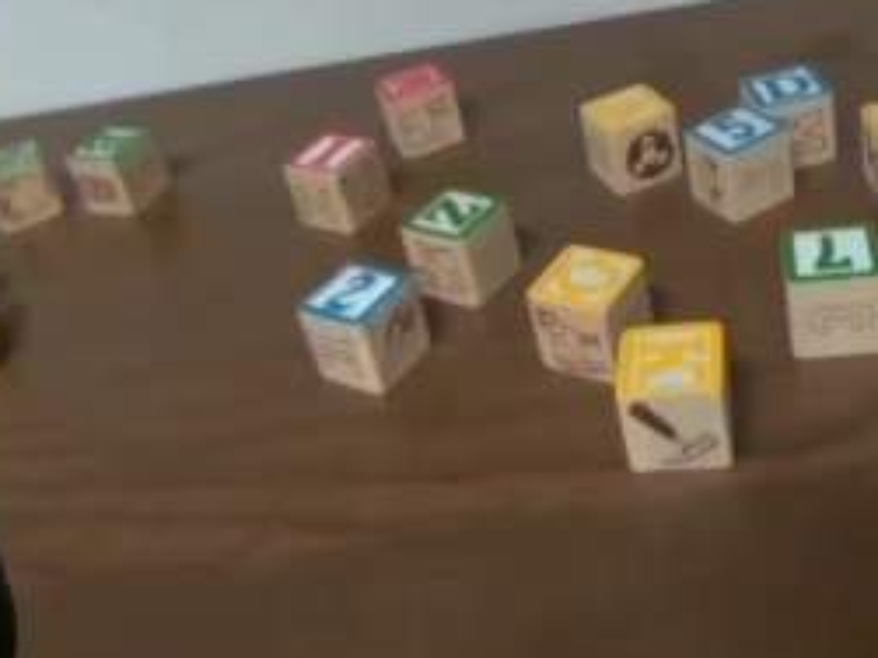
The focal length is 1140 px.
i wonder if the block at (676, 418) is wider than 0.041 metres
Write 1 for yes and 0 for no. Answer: 0
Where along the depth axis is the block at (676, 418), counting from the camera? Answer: It's roughly 12.6 inches from the lens.
